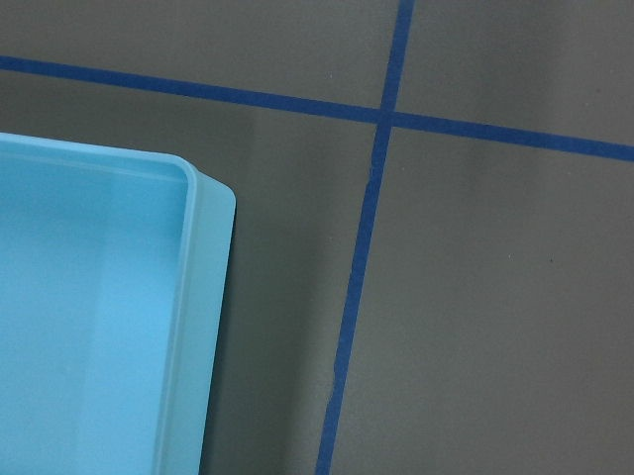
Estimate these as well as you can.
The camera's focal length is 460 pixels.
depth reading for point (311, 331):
335 mm
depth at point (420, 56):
321 mm
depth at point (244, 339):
340 mm
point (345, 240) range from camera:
331 mm
